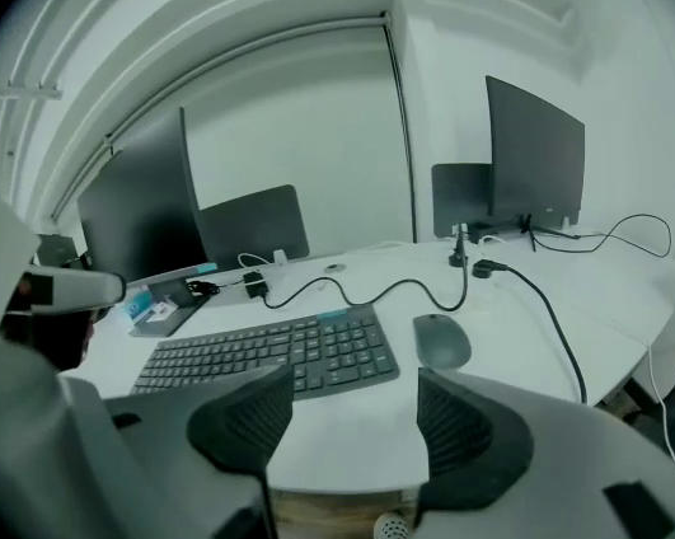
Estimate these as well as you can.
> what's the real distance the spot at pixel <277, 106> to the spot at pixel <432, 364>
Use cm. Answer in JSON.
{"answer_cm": 102.2}
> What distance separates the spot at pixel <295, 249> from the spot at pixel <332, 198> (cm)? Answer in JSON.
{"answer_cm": 33.6}
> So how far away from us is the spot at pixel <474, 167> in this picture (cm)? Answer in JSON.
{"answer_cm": 47.0}
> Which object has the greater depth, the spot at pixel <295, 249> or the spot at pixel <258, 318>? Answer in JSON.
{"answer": "spot at pixel <295, 249>"}
